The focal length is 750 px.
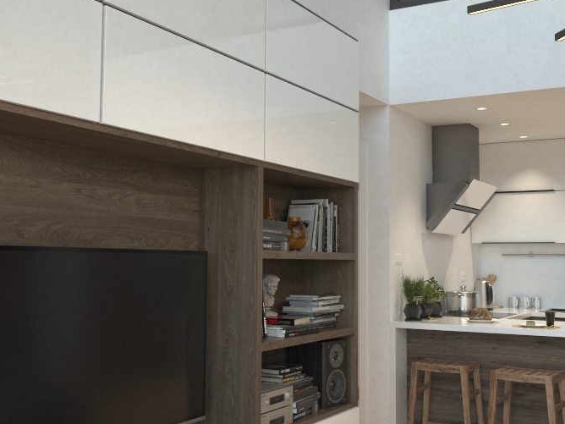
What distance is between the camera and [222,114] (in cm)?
293

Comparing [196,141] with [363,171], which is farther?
[363,171]

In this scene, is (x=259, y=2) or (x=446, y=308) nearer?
(x=259, y=2)

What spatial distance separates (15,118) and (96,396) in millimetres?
1008

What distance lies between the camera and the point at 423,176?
604cm

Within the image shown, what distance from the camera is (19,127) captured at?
7.54 feet

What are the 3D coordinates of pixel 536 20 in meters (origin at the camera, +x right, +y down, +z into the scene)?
(1.67, -1.26, 4.95)

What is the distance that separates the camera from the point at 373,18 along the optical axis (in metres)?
5.22

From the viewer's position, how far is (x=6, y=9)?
79.9 inches

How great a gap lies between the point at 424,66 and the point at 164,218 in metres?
2.85

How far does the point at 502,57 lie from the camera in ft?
16.5

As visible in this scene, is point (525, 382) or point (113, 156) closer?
point (113, 156)

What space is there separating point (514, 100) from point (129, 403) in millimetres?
3640

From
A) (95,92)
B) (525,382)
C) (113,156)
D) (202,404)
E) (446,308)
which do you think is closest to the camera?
(95,92)

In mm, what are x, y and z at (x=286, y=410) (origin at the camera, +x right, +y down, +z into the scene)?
(17, 888, 3385)

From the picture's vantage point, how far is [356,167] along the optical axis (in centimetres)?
405

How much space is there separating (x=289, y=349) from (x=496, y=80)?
7.86ft

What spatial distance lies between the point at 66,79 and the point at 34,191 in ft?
1.60

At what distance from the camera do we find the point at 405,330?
18.0 ft

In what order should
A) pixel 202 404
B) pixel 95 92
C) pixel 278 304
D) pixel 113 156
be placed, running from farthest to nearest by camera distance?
pixel 278 304, pixel 202 404, pixel 113 156, pixel 95 92

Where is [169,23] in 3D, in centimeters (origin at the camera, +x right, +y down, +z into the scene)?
(-40, -67, 266)

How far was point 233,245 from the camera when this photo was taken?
3.24 metres

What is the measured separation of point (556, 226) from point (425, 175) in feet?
5.11
